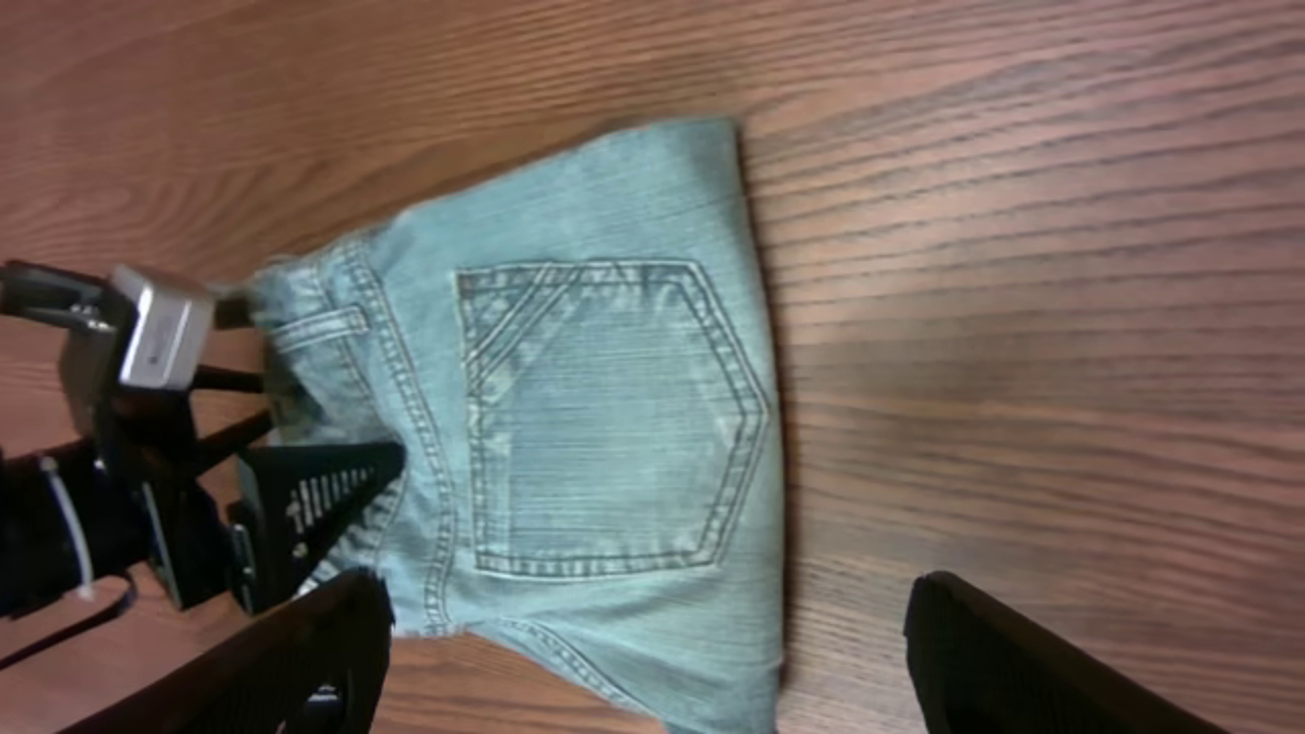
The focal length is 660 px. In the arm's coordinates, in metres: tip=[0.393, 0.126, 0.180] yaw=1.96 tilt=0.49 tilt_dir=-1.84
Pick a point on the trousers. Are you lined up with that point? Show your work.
Trousers: at (523, 333)
Where the gripper would land: (830, 394)
Gap right in the picture ~ -0.124 m
Gap up in the picture ~ 0.023 m
Picture right, in the arm's axes = (cos(yaw), sin(yaw)) = (cos(1.96), sin(1.96)) = (-0.379, 0.925)
Picture up, in the arm's axes = (-sin(yaw), cos(yaw)) = (-0.925, -0.379)
Move = gap right * picture right + gap up * picture up = -0.124 * (-0.379, 0.925) + 0.023 * (-0.925, -0.379) = (0.026, -0.123) m
Goal = tip + move = (0.393, 0.126) + (0.026, -0.123) = (0.419, 0.003) m
Distance to move = sqrt(0.026**2 + (-0.123)**2) = 0.126 m
Lined up (within 0.02 m)? 0.126 >= 0.02, so no
